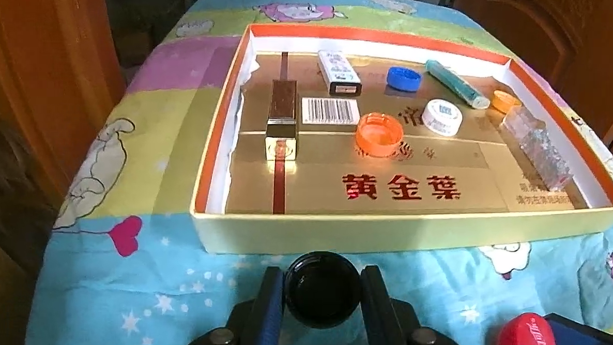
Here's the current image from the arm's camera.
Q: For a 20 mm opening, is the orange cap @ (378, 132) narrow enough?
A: Nope
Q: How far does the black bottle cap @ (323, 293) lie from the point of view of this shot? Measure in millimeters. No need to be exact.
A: Around 123 mm
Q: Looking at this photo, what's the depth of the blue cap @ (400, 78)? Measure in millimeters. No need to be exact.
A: Around 251 mm
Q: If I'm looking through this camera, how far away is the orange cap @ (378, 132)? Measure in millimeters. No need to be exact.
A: Around 207 mm
